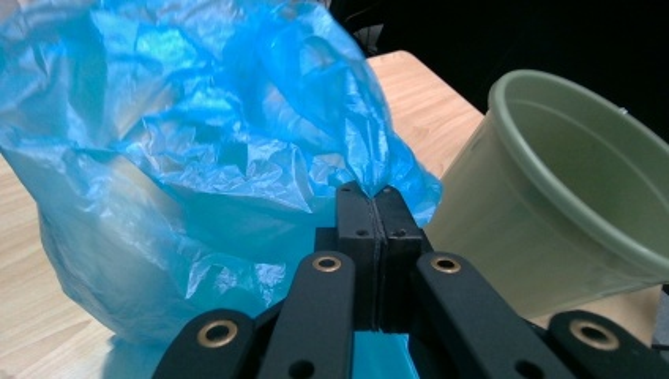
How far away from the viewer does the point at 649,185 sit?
335 mm

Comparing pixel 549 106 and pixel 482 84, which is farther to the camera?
pixel 482 84

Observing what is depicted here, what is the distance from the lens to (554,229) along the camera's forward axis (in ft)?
0.796

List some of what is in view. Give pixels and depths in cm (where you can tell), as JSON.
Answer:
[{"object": "blue film", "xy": [196, 142]}, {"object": "bucket", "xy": [553, 182], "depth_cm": 22.6}]

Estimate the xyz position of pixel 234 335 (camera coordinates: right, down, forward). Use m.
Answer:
(-0.016, 0.024, 0.056)

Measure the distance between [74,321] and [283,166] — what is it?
0.832 feet

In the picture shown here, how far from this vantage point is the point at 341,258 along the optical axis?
0.073 metres

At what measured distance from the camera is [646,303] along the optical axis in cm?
48.1

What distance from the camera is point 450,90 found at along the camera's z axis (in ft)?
2.223

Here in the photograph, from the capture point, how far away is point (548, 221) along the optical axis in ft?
0.796

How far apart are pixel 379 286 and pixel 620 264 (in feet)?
0.777

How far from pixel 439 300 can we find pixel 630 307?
1.900 ft

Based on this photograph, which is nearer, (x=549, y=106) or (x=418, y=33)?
(x=549, y=106)

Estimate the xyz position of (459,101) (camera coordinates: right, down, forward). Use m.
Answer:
(0.243, -0.171, 0.664)

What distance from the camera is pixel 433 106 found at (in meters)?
0.621

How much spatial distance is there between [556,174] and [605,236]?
0.623 feet

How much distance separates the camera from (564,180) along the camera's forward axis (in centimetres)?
38.6
